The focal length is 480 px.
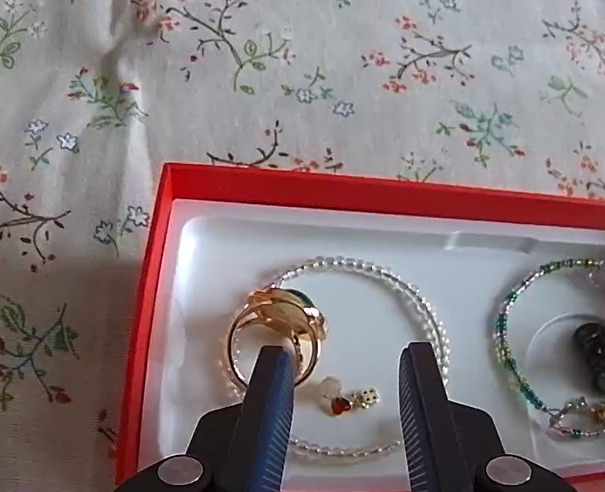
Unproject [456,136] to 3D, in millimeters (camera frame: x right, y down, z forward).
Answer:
(71, -50, 249)

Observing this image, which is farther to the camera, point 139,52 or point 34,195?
point 139,52

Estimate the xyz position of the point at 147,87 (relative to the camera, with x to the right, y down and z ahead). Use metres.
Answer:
(-0.072, -0.071, 0.243)

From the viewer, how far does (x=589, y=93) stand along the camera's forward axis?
0.28 metres

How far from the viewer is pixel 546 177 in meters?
0.24

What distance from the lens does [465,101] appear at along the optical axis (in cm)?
26.2

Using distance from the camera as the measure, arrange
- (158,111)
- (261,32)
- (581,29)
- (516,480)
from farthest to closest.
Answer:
(581,29) > (261,32) > (158,111) > (516,480)

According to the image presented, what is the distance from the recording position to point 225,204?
17.2 centimetres

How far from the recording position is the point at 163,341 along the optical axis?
0.15 meters

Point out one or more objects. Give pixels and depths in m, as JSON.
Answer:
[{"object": "floral bedspread", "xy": [275, 35], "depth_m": 0.261}]

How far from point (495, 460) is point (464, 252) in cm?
10.8

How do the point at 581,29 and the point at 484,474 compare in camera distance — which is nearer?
the point at 484,474

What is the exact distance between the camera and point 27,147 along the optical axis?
21.7 cm

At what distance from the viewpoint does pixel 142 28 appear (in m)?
0.25

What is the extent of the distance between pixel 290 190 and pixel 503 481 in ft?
0.37

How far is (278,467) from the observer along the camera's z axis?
93mm

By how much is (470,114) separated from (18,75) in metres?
0.23
